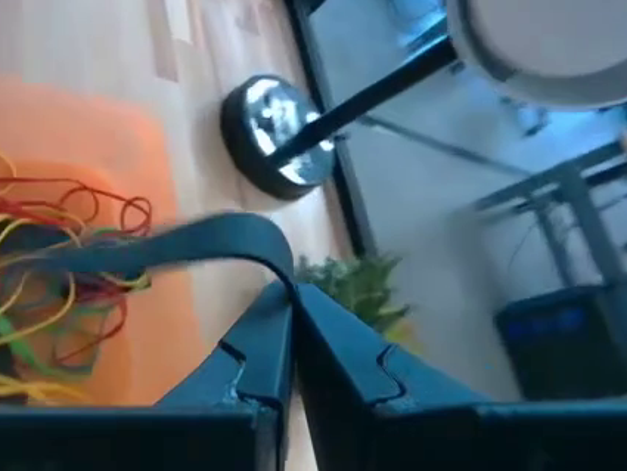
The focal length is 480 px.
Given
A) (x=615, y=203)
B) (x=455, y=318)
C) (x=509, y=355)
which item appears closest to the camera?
(x=455, y=318)

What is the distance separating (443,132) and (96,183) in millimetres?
3066

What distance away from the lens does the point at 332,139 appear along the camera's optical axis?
51.1cm

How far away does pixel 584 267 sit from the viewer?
288.3 cm

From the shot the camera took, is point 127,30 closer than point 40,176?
No

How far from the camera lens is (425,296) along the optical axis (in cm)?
229.8

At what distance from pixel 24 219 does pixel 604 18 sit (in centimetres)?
32.7

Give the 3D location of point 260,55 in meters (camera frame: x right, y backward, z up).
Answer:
(-0.060, -0.528, 0.200)

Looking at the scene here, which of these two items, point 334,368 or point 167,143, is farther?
point 167,143

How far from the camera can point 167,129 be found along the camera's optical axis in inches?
15.50

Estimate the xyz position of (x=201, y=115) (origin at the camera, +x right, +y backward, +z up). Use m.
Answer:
(-0.103, -0.429, 0.109)

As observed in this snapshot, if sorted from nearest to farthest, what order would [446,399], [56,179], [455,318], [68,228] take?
1. [446,399]
2. [68,228]
3. [56,179]
4. [455,318]

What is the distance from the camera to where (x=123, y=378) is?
0.293 metres

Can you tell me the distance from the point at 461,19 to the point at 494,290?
2.720 metres

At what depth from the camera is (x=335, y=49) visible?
100.99 inches

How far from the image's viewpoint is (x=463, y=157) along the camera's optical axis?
3.244 meters

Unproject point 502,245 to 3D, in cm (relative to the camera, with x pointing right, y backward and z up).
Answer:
(114.1, -309.6, -6.1)

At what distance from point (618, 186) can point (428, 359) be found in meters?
1.625

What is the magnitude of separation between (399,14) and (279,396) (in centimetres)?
372.9

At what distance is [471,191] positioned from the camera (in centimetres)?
312.4

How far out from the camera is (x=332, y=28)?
8.613 ft

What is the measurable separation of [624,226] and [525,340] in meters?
0.884

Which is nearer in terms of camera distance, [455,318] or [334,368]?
[334,368]
